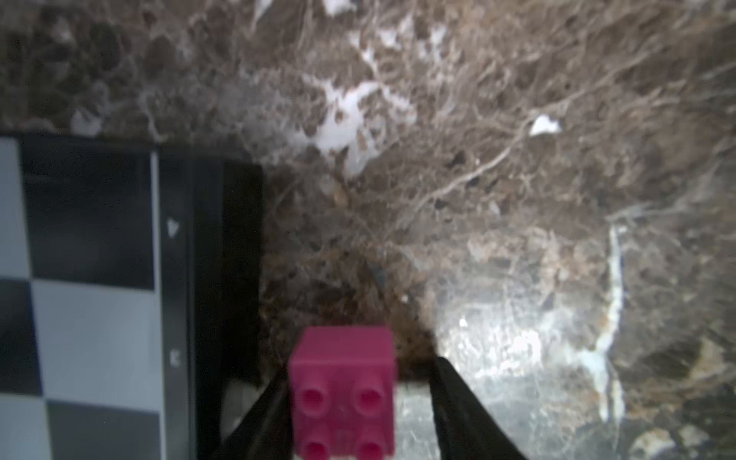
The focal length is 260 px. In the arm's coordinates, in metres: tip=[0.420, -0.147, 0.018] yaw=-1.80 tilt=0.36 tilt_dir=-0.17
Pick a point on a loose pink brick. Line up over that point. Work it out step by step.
Loose pink brick: at (344, 392)
Where the gripper would land: (362, 369)
Offset right in the image ~ -0.004 m
Offset up in the image ~ 0.005 m (as if seen from straight overhead; perspective puts the point's pixel below the landing spot)
Image right, in the arm's axes = (cos(yaw), sin(yaw)) = (cos(-1.80), sin(-1.80)) = (-0.227, -0.974)
Image up, in the arm's axes = (-sin(yaw), cos(yaw)) = (0.974, -0.227)
Move = offset right * image right + offset up * image up = -0.004 * (-0.227, -0.974) + 0.005 * (0.974, -0.227) = (0.006, 0.003) m
Target = tip + move = (0.420, -0.147) + (0.006, 0.003) = (0.426, -0.144) m
Distance to move = sqrt(0.006**2 + 0.003**2) = 0.007 m
Lined up before the move (within 0.02 m)? 0.007 < 0.02, so yes
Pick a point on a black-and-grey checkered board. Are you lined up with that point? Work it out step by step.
Black-and-grey checkered board: at (79, 279)
Where the gripper would land: (362, 369)
Offset right in the image ~ -0.070 m
Offset up in the image ~ 0.041 m
Image right, in the arm's axes = (cos(yaw), sin(yaw)) = (cos(-1.80), sin(-1.80)) = (-0.227, -0.974)
Image up, in the arm's axes = (-sin(yaw), cos(yaw)) = (0.974, -0.227)
Move = offset right * image right + offset up * image up = -0.070 * (-0.227, -0.974) + 0.041 * (0.974, -0.227) = (0.056, 0.059) m
Target = tip + move = (0.420, -0.147) + (0.056, 0.059) = (0.476, -0.088) m
Distance to move = sqrt(0.056**2 + 0.059**2) = 0.081 m
Lined up (within 0.02 m)? 0.081 >= 0.02, so no
